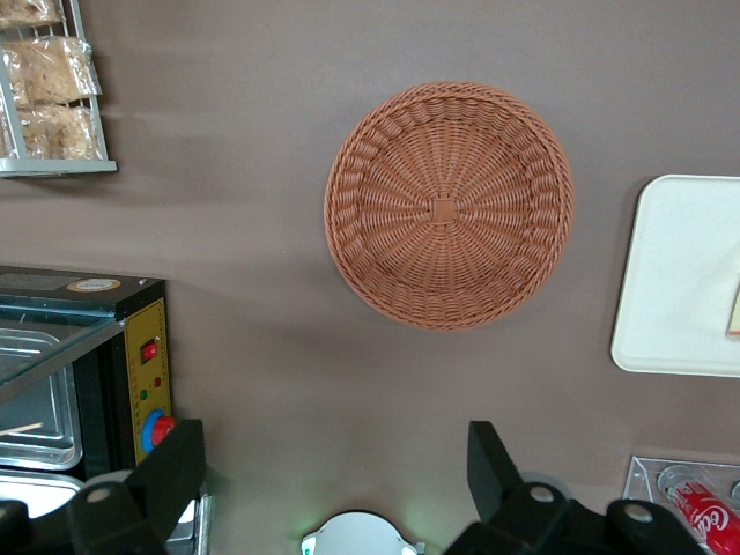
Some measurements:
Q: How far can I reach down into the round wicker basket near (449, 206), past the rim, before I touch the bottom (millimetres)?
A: 46
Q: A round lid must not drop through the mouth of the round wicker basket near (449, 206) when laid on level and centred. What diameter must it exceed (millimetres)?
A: 275
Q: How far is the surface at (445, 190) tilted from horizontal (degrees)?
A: 2
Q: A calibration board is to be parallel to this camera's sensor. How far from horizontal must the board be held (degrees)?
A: 15
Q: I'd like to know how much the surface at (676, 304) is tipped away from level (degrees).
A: 0
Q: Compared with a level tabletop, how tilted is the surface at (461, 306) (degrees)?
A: 45
